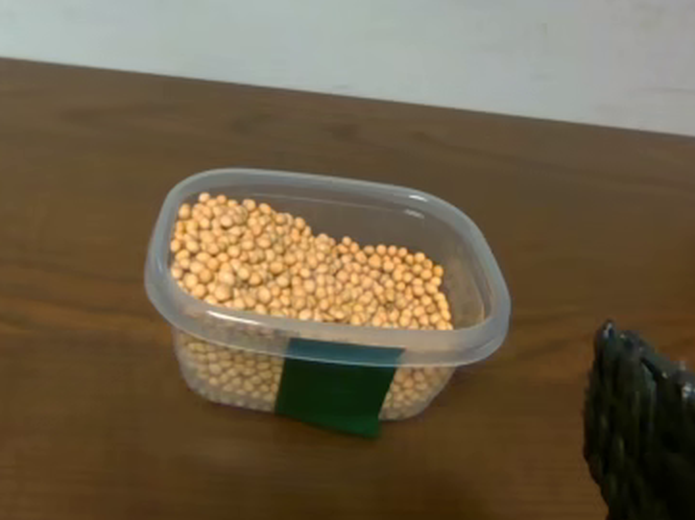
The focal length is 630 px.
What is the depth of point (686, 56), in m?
0.625
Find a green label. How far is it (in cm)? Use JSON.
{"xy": [333, 394], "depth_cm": 26.8}
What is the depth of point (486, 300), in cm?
27.4
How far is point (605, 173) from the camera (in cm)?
56.7
